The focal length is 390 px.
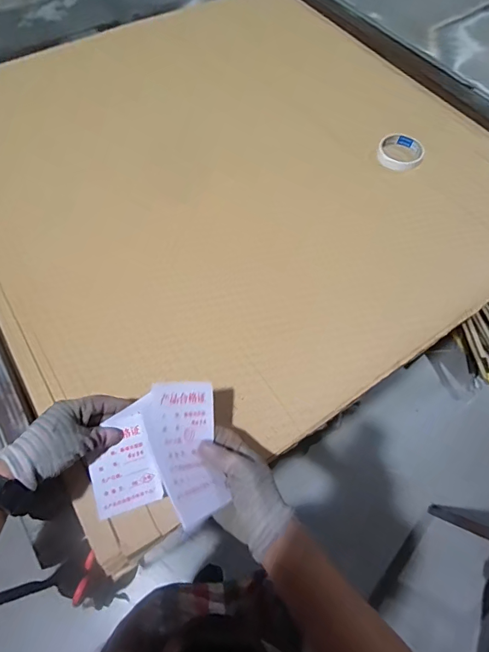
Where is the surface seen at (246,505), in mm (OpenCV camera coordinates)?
(3, 182, 391)

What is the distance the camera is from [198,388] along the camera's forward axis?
452 millimetres

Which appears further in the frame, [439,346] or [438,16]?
[439,346]

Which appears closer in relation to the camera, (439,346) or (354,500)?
(354,500)

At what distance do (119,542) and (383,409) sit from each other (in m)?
1.123

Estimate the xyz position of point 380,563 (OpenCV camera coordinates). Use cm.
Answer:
(43.1, 75.4, 122.2)

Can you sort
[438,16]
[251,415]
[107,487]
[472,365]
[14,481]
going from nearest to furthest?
[14,481]
[107,487]
[251,415]
[438,16]
[472,365]

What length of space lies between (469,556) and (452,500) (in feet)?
0.536

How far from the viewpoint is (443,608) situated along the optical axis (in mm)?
1179

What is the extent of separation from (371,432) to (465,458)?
331 millimetres

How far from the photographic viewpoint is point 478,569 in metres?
1.232

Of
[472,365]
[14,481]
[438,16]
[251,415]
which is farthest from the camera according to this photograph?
[472,365]

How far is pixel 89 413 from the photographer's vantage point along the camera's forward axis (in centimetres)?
44.8

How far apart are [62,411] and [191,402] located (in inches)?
5.58

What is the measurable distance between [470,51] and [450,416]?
1133mm

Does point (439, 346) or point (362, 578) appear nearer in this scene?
point (362, 578)

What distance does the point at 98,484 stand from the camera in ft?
1.484

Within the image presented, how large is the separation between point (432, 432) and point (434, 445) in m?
0.045

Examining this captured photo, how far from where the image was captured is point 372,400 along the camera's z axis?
1390mm

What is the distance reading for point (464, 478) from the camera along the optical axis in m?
1.312

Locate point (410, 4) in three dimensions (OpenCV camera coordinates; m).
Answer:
(0.502, -0.974, 1.165)

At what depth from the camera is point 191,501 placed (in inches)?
15.36

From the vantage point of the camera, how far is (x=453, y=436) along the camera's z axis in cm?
135.5
